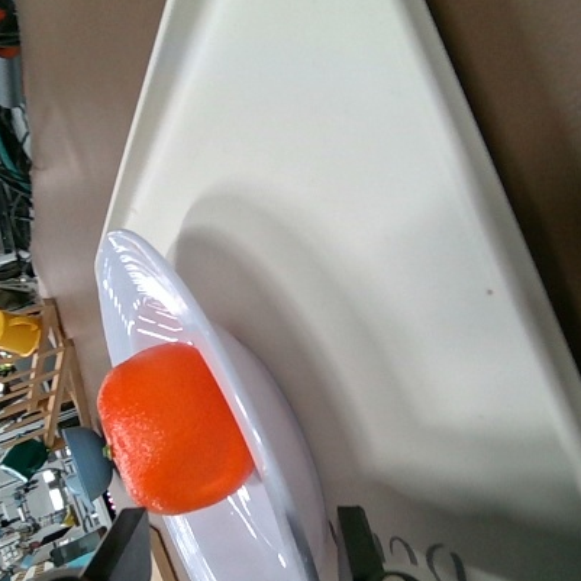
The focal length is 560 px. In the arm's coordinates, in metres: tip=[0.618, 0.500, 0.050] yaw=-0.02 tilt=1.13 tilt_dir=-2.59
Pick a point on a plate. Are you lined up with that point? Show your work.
Plate: pixel (251, 549)
Where the gripper would land if lowered vertically: (363, 471)
Gap right in the picture: about -0.054 m
Gap up in the picture: about -0.105 m
Picture right, in the arm's axes = (cos(yaw), sin(yaw)) = (cos(-0.02), sin(-0.02)) = (1.000, -0.020)
Picture up, in the arm's axes = (-sin(yaw), cos(yaw)) = (0.020, 1.000)
Move = gap right * picture right + gap up * picture up = -0.054 * (1.000, -0.020) + (-0.105) * (0.020, 1.000) = (-0.056, -0.104) m
Target = tip + move = (0.618, 0.500) + (-0.056, -0.104) = (0.562, 0.396) m
Length of the move = sqrt((-0.056)^2 + (-0.104)^2) = 0.118 m
Lined up (within 0.02 m)? 0.118 >= 0.02, so no
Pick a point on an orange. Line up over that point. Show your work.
Orange: pixel (180, 454)
Where the gripper would land if lowered vertically: (363, 471)
Gap right in the picture: about -0.055 m
Gap up in the picture: about -0.020 m (measured parallel to the ground, though from here the point appears above the landing spot)
Picture right, in the arm's axes = (cos(yaw), sin(yaw)) = (cos(-0.02), sin(-0.02)) = (1.000, -0.020)
Picture up, in the arm's axes = (-sin(yaw), cos(yaw)) = (0.020, 1.000)
Move = gap right * picture right + gap up * picture up = -0.055 * (1.000, -0.020) + (-0.020) * (0.020, 1.000) = (-0.055, -0.019) m
Target = tip + move = (0.618, 0.500) + (-0.055, -0.019) = (0.563, 0.481) m
Length of the move = sqrt((-0.055)^2 + (-0.019)^2) = 0.058 m
Lined up to begin with (within 0.02 m)? 0.058 >= 0.02, so no
